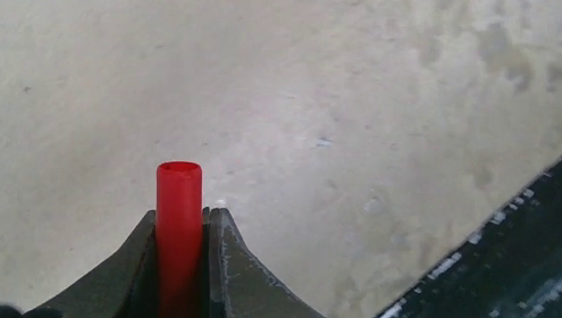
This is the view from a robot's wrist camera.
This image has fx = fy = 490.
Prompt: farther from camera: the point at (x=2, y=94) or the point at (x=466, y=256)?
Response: the point at (x=466, y=256)

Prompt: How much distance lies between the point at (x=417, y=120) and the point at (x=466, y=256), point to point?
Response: around 8.4 cm

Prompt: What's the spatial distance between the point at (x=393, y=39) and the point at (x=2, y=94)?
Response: around 18.8 cm

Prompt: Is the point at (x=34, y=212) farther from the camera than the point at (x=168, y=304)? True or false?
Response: true

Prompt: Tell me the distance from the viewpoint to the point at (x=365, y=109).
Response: around 25.4 cm

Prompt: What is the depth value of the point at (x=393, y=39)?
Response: around 25.7 cm

